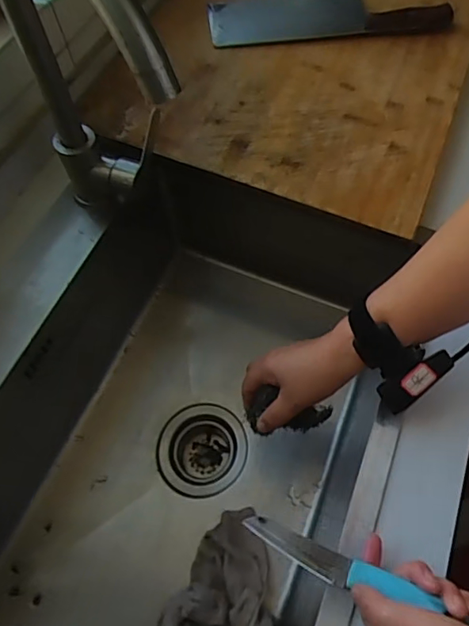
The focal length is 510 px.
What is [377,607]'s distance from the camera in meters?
0.359

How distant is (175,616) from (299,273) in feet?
1.373

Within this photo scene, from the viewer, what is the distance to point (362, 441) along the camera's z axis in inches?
25.26

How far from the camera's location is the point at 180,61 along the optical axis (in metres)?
0.664

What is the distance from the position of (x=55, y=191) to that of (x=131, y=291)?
0.251 meters

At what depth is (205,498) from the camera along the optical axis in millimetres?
634

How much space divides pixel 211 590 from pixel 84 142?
19.03 inches

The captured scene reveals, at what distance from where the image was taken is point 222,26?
68.4 cm

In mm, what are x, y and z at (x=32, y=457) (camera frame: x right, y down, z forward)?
(-278, 199, 757)

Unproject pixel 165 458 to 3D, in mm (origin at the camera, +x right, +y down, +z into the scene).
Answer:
(-83, 179, 657)

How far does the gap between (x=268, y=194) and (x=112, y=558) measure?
451 mm

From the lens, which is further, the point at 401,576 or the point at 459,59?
the point at 459,59

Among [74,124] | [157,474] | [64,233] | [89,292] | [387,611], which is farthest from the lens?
[89,292]

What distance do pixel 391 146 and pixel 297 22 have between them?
25.1 cm

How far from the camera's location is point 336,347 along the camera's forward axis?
17.32 inches

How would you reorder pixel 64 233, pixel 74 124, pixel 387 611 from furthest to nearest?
pixel 64 233, pixel 74 124, pixel 387 611

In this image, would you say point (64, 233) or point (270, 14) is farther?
point (270, 14)

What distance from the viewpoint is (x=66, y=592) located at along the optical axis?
603mm

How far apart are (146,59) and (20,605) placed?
1.891ft

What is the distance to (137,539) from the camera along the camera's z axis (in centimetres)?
62.4

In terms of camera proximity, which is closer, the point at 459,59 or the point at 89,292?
the point at 459,59

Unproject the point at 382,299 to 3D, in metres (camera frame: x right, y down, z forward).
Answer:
(0.124, -0.011, 0.414)

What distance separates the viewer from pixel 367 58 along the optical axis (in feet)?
2.095
